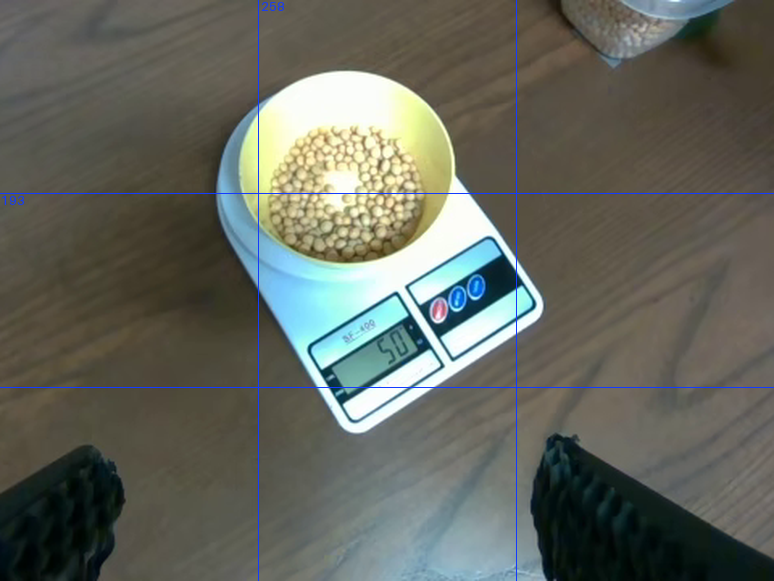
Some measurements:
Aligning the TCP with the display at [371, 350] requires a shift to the right.
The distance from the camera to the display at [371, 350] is 32.3cm.
